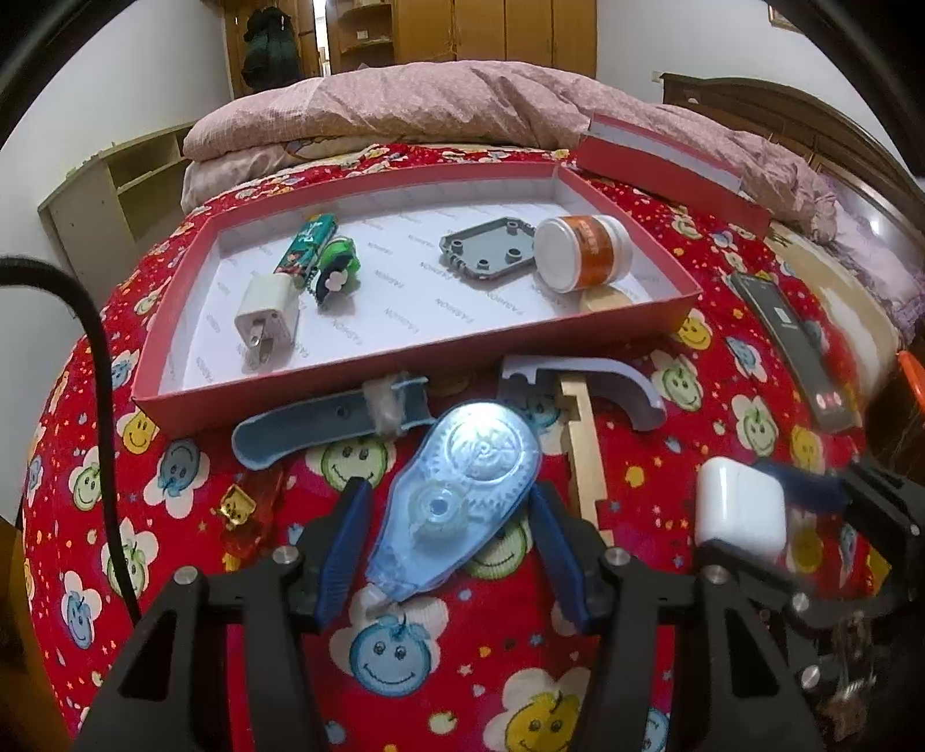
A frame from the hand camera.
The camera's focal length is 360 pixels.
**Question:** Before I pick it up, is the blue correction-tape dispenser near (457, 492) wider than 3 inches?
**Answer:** no

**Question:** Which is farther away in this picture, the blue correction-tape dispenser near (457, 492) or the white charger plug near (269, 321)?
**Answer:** white charger plug

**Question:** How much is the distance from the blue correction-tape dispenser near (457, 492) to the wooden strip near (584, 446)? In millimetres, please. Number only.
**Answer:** 50

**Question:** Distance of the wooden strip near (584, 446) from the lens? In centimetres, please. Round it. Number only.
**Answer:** 12

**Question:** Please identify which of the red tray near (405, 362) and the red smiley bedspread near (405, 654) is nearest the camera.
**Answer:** red smiley bedspread

